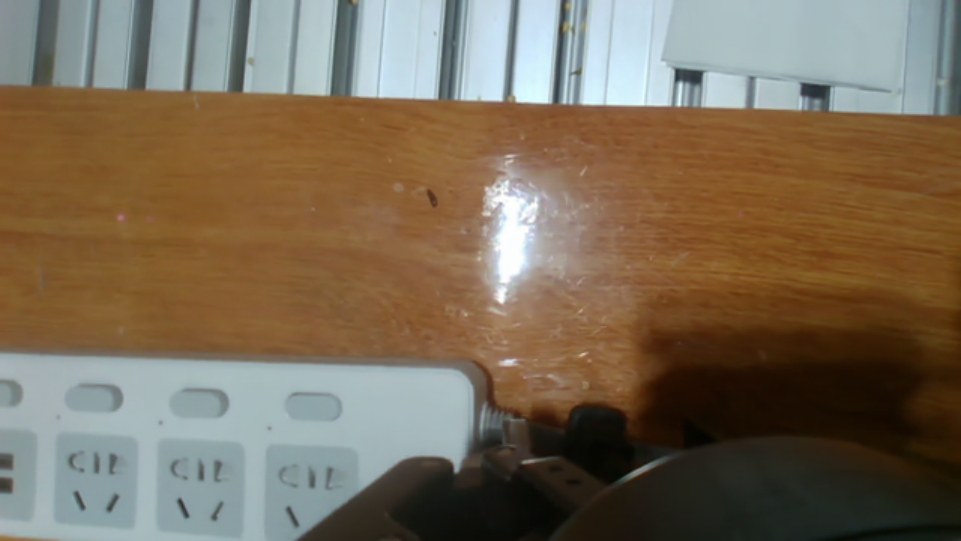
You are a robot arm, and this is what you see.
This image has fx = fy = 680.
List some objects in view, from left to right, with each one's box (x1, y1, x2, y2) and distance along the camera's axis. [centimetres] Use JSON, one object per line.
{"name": "white power strip", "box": [0, 353, 487, 541], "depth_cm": 25.0}
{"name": "white flat panel", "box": [53, 0, 96, 87], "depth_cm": 29.5}
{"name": "white flat panel", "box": [93, 0, 138, 89], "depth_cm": 29.3}
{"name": "white flat panel", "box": [147, 0, 194, 90], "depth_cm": 29.0}
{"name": "white flat panel", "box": [191, 0, 246, 92], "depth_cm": 28.6}
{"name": "white flat panel", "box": [245, 0, 297, 93], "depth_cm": 28.2}
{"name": "white flat panel", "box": [264, 0, 338, 95], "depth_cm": 28.0}
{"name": "white flat panel", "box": [351, 0, 416, 98], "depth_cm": 27.6}
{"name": "white flat panel", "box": [383, 0, 446, 99], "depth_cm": 27.2}
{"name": "white flat panel", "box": [459, 0, 512, 101], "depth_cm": 26.8}
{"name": "white flat panel", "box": [511, 0, 562, 104], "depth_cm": 26.6}
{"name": "white flat panel", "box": [581, 0, 616, 105], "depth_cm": 26.1}
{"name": "white flat panel", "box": [605, 0, 673, 105], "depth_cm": 26.0}
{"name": "white flat panel", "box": [646, 0, 674, 107], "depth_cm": 25.8}
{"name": "white flat panel", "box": [664, 0, 907, 92], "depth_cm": 24.8}
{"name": "white flat panel", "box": [703, 72, 749, 108], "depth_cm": 25.5}
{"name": "white flat panel", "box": [754, 80, 800, 110], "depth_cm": 25.2}
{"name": "white flat panel", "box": [830, 87, 902, 114], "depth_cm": 24.9}
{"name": "white flat panel", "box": [902, 0, 944, 114], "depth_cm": 24.5}

